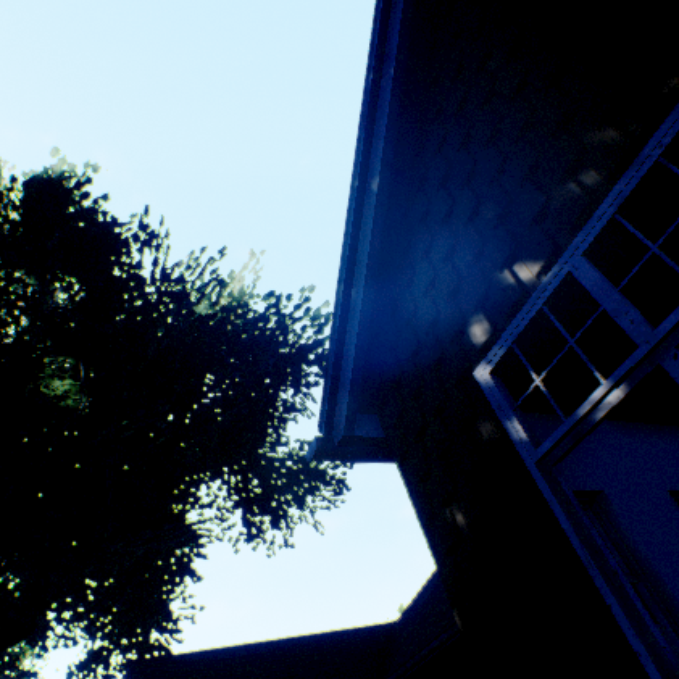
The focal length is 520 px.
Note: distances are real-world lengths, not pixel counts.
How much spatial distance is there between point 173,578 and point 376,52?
2281 cm

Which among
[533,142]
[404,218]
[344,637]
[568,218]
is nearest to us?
[568,218]

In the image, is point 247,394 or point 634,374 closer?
point 634,374

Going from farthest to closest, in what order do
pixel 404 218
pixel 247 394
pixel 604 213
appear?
pixel 247 394 > pixel 404 218 > pixel 604 213

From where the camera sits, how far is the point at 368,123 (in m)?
4.45

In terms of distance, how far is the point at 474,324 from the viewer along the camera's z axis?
11.7 ft

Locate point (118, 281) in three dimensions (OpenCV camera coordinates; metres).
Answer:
(-8.01, -2.05, 19.45)

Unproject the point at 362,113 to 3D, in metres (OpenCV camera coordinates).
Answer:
(0.20, -1.88, 4.53)

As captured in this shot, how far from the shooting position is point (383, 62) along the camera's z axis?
4.49 meters

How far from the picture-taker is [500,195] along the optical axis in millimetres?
3542

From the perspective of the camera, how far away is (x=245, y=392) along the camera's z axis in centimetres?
2113

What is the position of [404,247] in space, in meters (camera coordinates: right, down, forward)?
(0.57, -0.79, 4.58)

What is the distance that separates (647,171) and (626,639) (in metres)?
2.27

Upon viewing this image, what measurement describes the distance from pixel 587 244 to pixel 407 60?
8.72 feet

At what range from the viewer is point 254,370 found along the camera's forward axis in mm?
19694

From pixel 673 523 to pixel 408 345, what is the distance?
10.5ft

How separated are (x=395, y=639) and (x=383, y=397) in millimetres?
12517

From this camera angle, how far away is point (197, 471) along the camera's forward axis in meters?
20.6

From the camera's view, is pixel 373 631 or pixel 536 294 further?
pixel 373 631

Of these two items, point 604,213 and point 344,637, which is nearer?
point 604,213

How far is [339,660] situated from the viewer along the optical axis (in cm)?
1319

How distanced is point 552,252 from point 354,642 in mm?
14824

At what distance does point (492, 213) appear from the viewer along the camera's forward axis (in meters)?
3.59
